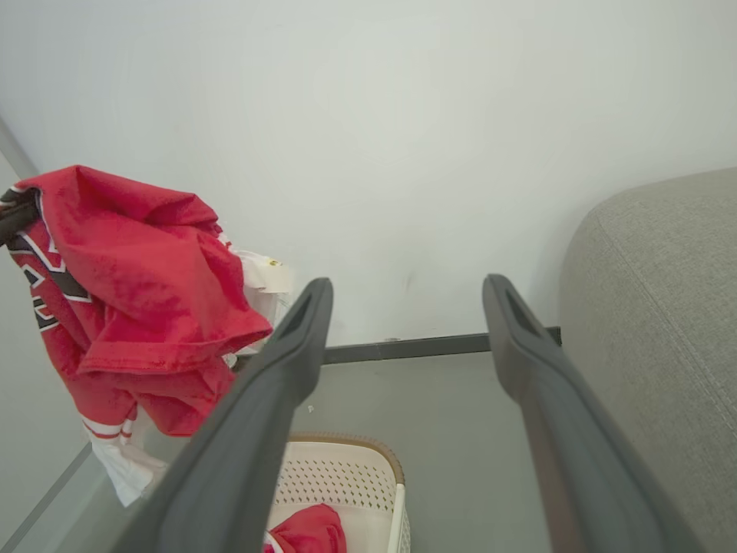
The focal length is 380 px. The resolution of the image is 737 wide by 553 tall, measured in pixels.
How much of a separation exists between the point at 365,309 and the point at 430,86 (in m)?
0.40

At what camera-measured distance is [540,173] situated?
1.644ft

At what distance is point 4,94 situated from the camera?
0.59 metres

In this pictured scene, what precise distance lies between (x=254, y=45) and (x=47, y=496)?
76.1 cm

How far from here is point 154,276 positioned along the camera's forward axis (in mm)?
212

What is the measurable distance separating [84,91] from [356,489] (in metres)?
0.70

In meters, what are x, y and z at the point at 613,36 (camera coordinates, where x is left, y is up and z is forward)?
(-0.269, 0.264, 0.392)

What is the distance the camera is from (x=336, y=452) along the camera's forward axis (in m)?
0.49

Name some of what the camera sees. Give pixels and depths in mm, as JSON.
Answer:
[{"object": "basket", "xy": [364, 461], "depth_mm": 481}, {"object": "hanging garment", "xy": [150, 269], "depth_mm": 211}, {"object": "seat", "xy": [725, 307], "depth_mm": 244}]

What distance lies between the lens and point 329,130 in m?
0.53

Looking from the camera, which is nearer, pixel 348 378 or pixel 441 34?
pixel 441 34

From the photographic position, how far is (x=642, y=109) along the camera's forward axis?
1.403 ft

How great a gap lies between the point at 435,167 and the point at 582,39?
220mm

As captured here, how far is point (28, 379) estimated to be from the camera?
2.039ft

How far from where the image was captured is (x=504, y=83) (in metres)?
0.45

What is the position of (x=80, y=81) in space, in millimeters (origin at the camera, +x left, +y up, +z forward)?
(420, 286, 558)

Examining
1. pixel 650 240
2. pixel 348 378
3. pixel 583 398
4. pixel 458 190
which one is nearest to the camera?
pixel 583 398

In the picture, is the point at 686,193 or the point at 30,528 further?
the point at 30,528
